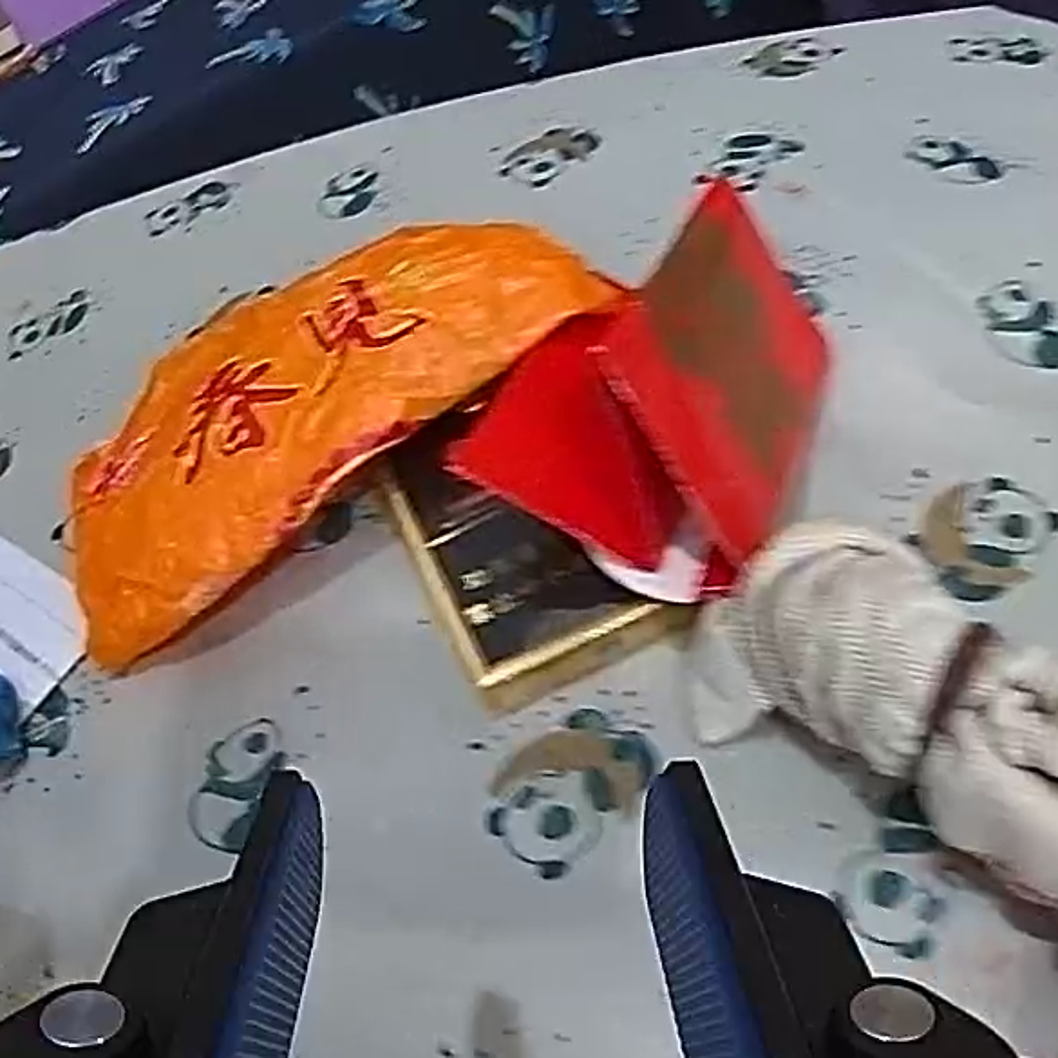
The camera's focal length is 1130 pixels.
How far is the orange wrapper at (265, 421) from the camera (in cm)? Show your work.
True size ~ 13.9 cm
Edge pixels: (73, 568), (522, 226)
Size in the image = sqrt((522 - 73)**2 + (568 - 226)**2) = 564 px
Depth = focal length * true size / size in the image = 1130 * 13.9 / 564 = 27.8 cm
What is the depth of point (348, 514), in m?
0.276
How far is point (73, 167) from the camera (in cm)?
54.4
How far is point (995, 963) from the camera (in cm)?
16.6
